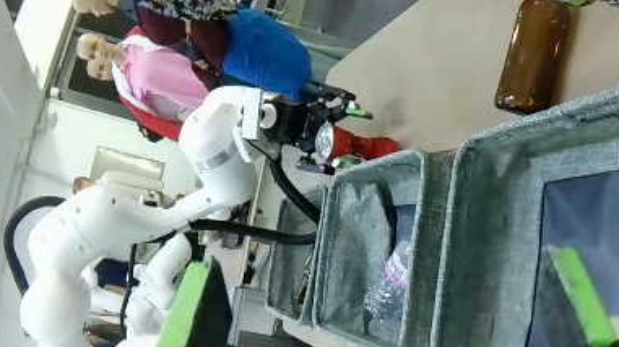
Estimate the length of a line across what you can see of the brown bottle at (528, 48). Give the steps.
Actual size ≈ 5.4 cm
Opposite edges: (510, 44), (562, 58)
Size in pixels = sqrt((562 - 510)^2 + (58 - 44)^2) = 54 px
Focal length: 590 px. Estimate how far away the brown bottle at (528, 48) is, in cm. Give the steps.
Depth = focal length * actual size / size in pixels = 590 * 5.4 / 54 = 59.0 cm
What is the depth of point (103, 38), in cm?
293.4
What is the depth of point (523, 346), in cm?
48.6
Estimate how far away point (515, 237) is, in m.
0.54
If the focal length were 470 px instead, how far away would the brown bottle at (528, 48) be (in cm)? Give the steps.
Depth = focal length * actual size / size in pixels = 470 * 5.4 / 54 = 47.0 cm
